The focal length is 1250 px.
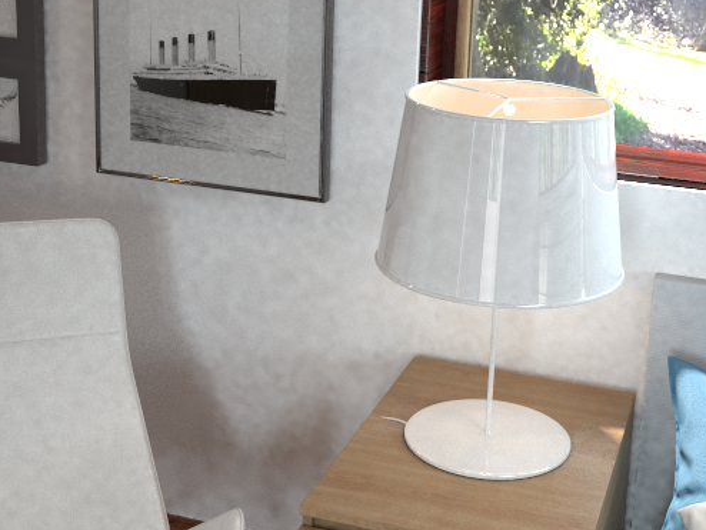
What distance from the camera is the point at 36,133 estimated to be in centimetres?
259

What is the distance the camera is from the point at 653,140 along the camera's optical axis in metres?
2.36

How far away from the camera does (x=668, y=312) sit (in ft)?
7.43

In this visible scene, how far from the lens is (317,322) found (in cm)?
255

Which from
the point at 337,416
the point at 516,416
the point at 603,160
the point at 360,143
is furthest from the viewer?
the point at 337,416

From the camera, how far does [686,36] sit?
7.46 ft

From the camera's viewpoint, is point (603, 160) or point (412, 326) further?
point (412, 326)

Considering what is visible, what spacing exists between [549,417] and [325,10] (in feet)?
2.81

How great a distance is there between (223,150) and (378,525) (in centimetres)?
89

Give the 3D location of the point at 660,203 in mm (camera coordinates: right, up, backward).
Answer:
(557, 111, -2245)

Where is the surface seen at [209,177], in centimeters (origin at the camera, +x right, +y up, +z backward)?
(-29, 18, -250)

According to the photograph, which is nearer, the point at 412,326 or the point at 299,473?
the point at 412,326

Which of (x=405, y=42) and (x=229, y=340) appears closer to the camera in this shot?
(x=405, y=42)

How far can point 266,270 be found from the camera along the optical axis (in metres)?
2.56

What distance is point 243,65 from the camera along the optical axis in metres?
2.40

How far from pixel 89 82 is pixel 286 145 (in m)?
0.46

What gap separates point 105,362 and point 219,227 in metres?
0.39

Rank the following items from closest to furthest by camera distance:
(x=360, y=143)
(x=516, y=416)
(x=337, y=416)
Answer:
(x=516, y=416), (x=360, y=143), (x=337, y=416)

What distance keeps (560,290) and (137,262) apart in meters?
1.09

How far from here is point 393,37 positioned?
2.32 m

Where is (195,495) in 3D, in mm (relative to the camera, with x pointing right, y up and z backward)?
(-338, -486, -2774)

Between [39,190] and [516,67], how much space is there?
105 centimetres

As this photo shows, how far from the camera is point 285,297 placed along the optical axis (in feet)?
8.40
